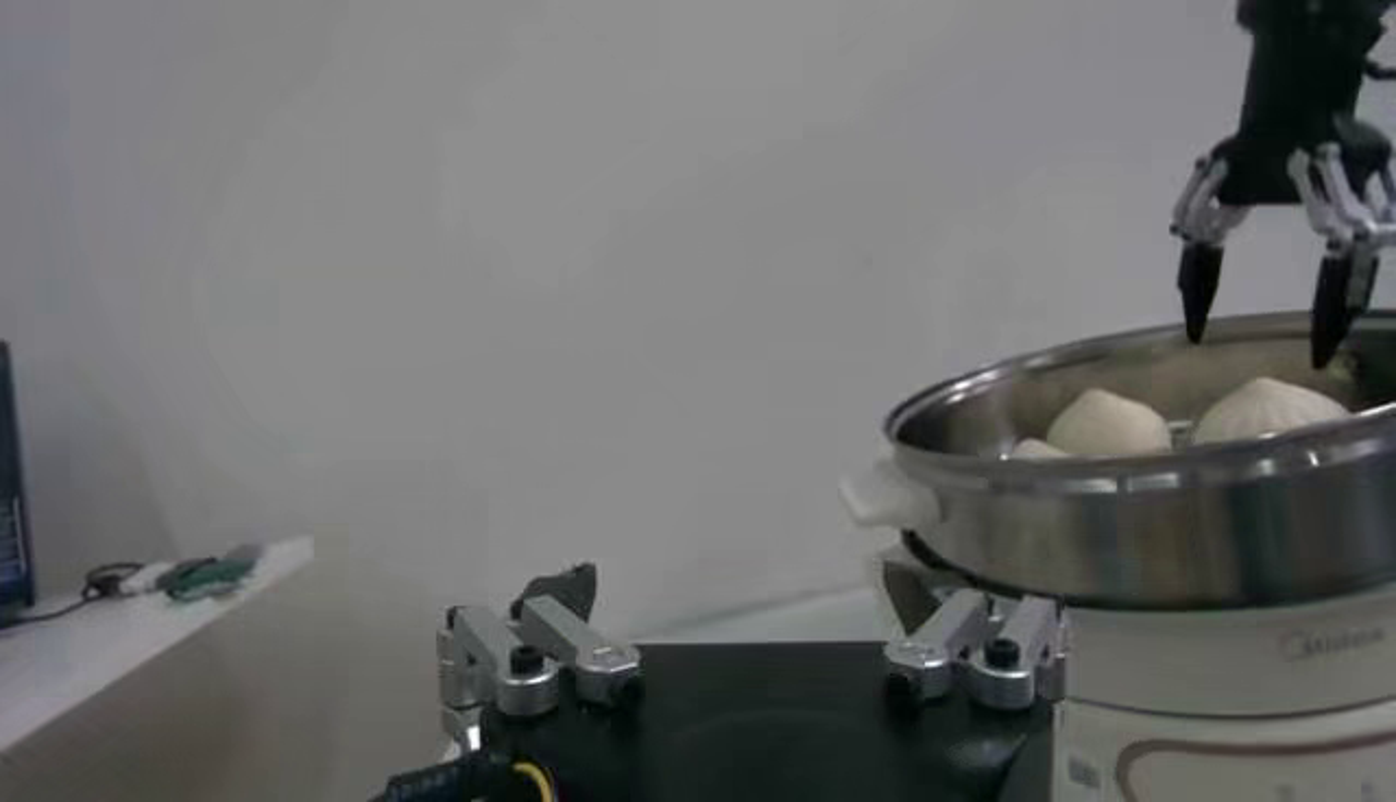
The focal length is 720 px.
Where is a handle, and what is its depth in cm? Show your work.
Pixel: (888, 500)
Endpoints: (854, 517), (922, 483)
Size in pixels = sqrt((922 - 854)^2 + (517 - 483)^2) = 76 px
Physical size ≈ 4.2 cm
Depth = focal length * physical size / size in pixels = 720 * 4.2 / 76 = 39.8 cm
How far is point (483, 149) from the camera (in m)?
0.68
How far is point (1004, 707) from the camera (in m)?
0.15
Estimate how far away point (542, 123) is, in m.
0.68
